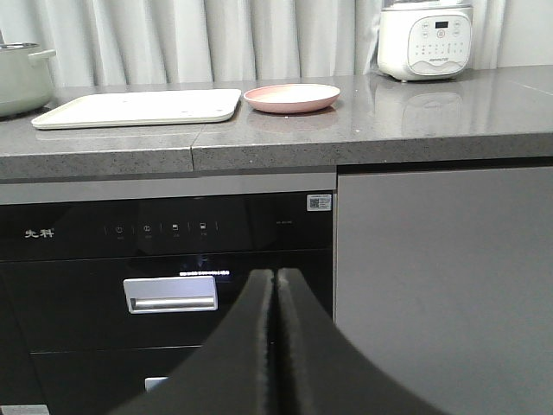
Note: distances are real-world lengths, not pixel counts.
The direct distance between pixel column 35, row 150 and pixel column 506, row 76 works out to 1073 millimetres.
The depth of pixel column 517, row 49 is 1214 millimetres.
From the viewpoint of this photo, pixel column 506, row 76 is 1096 millimetres away.
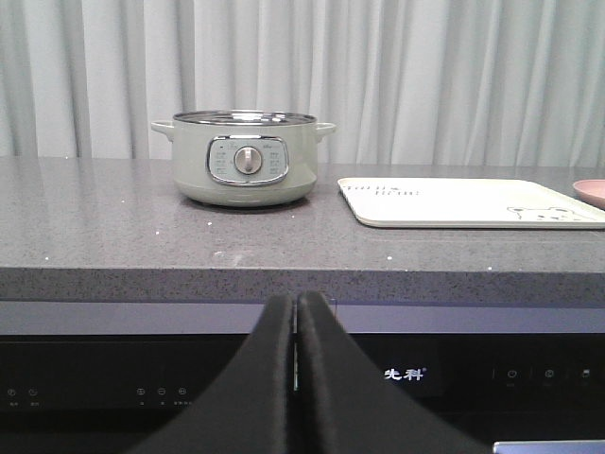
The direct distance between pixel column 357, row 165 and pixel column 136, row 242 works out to 650 millimetres.
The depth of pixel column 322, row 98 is 1095 millimetres.
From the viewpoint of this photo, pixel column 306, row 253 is 565 millimetres away.
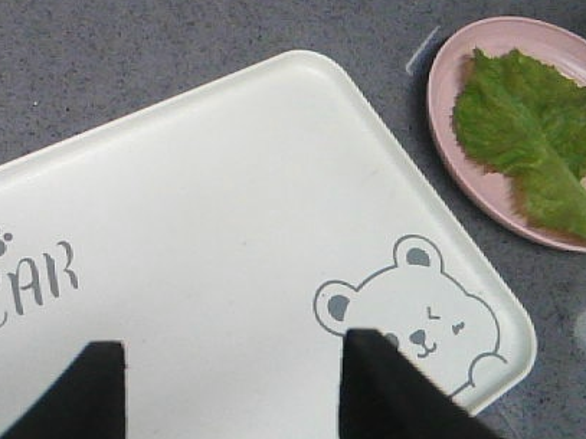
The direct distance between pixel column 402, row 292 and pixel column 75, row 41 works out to 277 millimetres.
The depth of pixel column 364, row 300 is 458 millimetres.
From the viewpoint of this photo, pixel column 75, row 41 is 478 millimetres away.
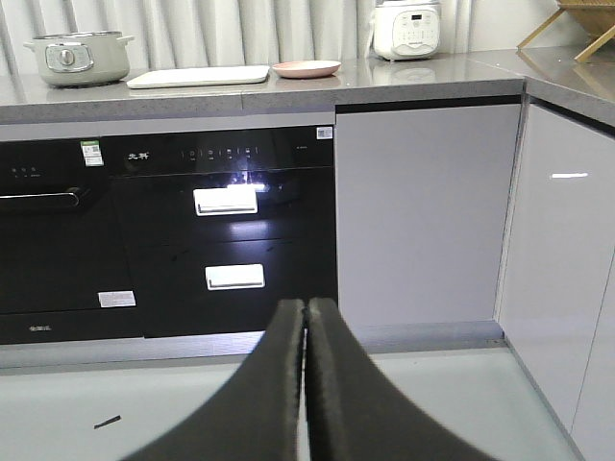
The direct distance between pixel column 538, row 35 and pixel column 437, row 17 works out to 458 millimetres.
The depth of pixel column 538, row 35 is 1702 millimetres.
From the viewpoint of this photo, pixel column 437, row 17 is 1501 millimetres away.
